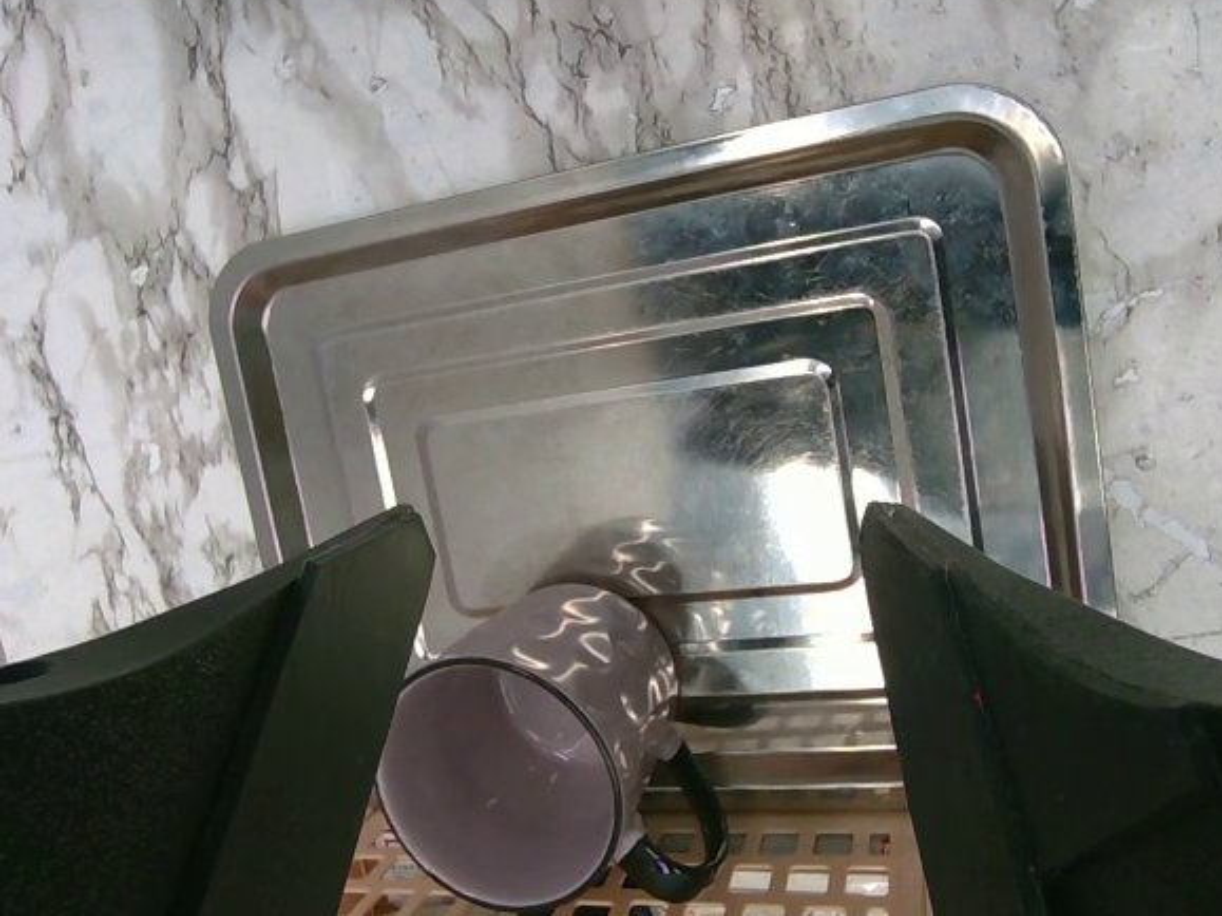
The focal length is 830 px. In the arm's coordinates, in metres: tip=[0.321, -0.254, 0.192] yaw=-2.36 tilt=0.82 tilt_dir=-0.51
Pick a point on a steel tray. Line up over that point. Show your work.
Steel tray: at (644, 376)
Spot straight below the gripper: (789, 427)
Offset right in the image ≈ -0.057 m
Offset up in the image ≈ 0.020 m
Image right, in the arm's axes = (cos(yaw), sin(yaw)) = (cos(-2.36), sin(-2.36)) = (-0.710, -0.704)
Image up, in the arm's axes = (-sin(yaw), cos(yaw)) = (0.704, -0.710)
Move = offset right × image right + offset up × image up = -0.057 × (-0.710, -0.704) + 0.020 × (0.704, -0.710) = (0.055, 0.026) m
Target = tip + move = (0.321, -0.254) + (0.055, 0.026) = (0.376, -0.228) m
Distance to move = √(0.055² + 0.026²) = 0.061 m
Lined up to begin with (within 0.02 m)? 0.061 ≥ 0.02, so no
